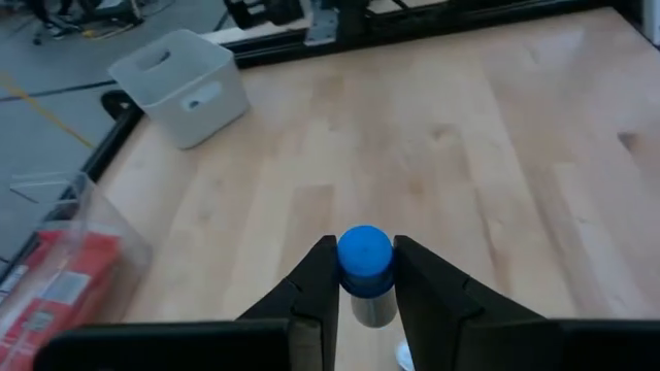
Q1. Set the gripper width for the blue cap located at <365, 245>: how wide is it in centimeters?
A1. 1.5 cm

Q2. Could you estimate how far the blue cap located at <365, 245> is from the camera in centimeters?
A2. 9.6 cm

